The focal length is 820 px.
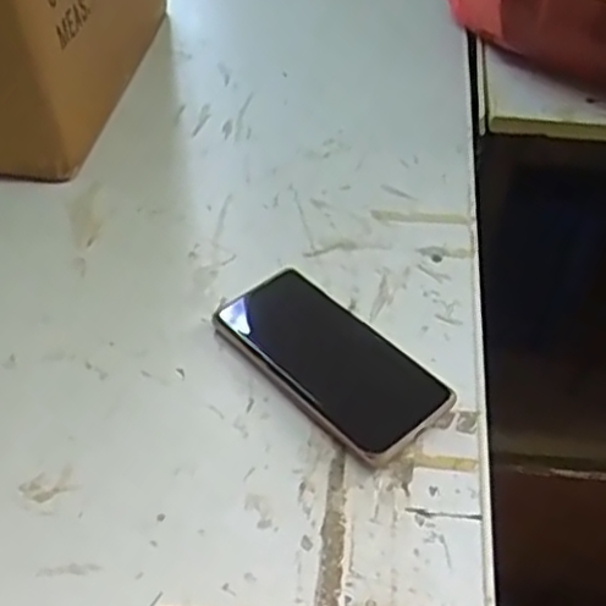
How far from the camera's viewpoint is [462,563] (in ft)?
1.467

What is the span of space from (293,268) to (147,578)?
0.799 feet

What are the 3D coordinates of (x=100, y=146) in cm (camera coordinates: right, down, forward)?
(-16.6, -12.9, 69.2)

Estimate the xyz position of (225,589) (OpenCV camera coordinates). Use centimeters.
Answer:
(-4.2, 15.5, 44.2)

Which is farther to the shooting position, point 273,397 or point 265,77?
point 265,77

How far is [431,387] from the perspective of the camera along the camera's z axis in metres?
0.522

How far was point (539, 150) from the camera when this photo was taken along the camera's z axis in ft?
2.445

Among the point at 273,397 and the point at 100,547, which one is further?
the point at 273,397

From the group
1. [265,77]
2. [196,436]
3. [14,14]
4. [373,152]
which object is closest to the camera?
[196,436]

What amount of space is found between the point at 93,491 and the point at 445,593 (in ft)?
0.691

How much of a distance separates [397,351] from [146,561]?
205 mm

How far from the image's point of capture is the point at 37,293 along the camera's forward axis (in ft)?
1.930

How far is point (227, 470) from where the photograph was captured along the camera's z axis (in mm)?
491

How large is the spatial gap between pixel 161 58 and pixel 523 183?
362 millimetres

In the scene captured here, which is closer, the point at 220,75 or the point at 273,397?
the point at 273,397

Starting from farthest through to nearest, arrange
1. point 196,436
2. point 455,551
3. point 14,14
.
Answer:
1. point 14,14
2. point 196,436
3. point 455,551

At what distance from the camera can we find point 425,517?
46.9cm

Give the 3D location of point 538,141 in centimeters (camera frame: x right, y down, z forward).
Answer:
(21.1, -14.5, 73.3)

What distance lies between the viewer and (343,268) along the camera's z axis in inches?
23.73

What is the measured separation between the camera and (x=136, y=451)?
0.502 m

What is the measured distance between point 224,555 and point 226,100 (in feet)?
1.443

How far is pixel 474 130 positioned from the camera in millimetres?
722

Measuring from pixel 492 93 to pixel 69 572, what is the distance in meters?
0.544
